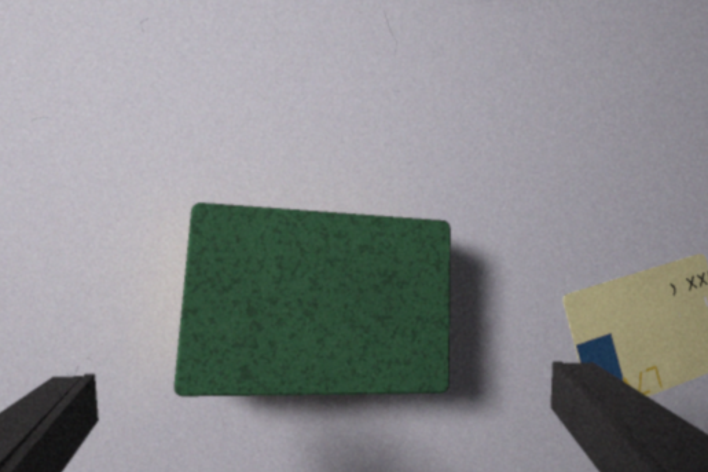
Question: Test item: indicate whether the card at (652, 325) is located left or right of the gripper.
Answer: right

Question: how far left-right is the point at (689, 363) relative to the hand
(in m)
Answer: right by 0.173 m

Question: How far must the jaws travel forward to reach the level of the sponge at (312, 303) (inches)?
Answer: approximately 2.3 in

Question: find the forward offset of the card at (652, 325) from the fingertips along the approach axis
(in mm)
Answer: approximately 121 mm

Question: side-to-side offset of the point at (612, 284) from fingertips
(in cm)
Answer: right by 13.4 cm

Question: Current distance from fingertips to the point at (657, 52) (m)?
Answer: approximately 0.258 m

